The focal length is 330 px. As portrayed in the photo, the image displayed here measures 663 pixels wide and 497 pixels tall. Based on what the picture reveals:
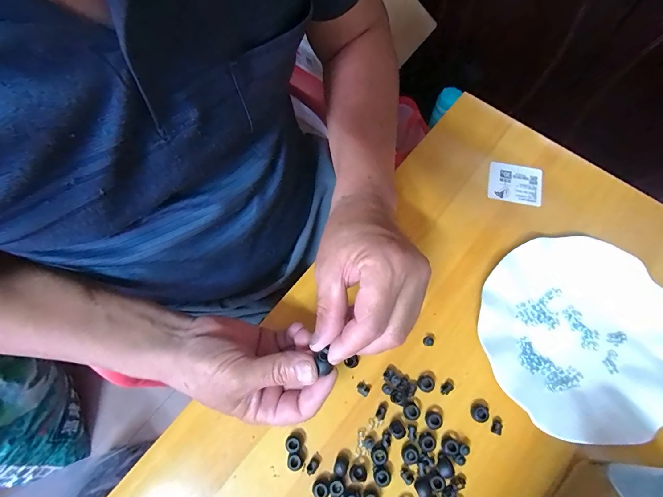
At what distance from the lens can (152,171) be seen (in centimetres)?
22.9

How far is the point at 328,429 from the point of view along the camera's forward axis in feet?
1.03

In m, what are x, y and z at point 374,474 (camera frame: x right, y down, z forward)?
(0.038, 0.200, 0.296)

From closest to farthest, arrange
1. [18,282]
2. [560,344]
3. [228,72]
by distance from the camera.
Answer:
1. [228,72]
2. [18,282]
3. [560,344]

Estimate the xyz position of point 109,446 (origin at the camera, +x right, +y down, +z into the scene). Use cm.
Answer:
(-50.6, 45.1, 76.3)

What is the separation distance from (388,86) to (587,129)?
59.8 cm

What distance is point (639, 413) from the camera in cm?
29.5

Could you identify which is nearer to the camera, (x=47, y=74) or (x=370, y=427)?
(x=47, y=74)

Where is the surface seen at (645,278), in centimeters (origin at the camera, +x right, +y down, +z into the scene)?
(30.5, 2.9, 32.5)

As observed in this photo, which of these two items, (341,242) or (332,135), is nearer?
(341,242)

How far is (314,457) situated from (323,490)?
2.6 cm

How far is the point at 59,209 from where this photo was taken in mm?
204

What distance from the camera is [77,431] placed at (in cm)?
73.5

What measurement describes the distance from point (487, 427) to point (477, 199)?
237 mm

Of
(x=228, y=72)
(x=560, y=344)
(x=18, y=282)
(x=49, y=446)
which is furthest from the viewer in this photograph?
(x=49, y=446)

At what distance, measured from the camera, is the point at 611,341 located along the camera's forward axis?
32.3cm

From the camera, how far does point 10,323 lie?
26.7 centimetres

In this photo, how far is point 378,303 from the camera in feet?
0.69

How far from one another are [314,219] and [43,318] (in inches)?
11.18

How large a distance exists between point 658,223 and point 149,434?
970mm

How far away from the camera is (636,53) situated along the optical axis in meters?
0.54

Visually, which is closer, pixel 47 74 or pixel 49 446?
pixel 47 74

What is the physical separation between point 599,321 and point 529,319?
2.61 inches
